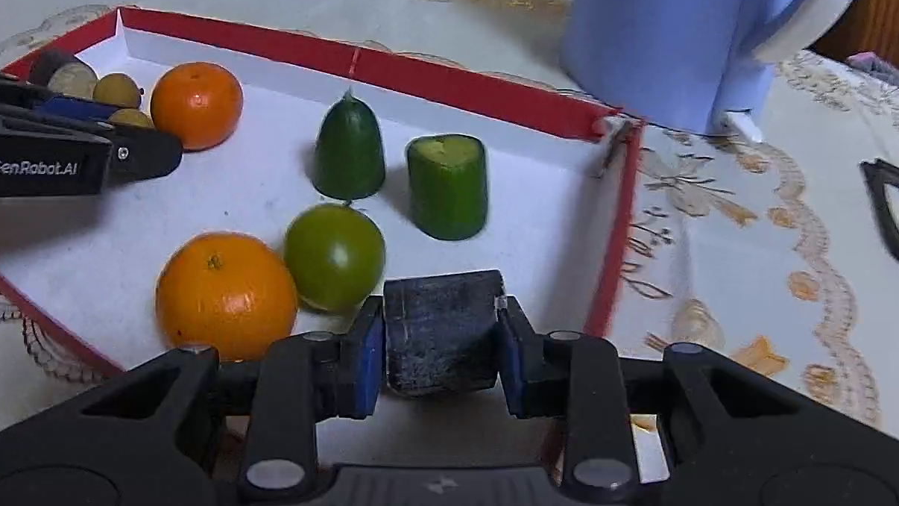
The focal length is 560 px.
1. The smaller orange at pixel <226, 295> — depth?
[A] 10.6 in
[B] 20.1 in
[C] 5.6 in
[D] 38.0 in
C
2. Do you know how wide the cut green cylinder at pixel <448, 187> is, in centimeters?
3.1 cm.
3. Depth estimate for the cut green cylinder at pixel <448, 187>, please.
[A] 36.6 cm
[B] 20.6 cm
B
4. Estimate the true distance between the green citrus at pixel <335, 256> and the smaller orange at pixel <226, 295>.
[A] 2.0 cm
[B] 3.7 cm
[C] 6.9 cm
B
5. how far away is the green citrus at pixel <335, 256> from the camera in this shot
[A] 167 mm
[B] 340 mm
A
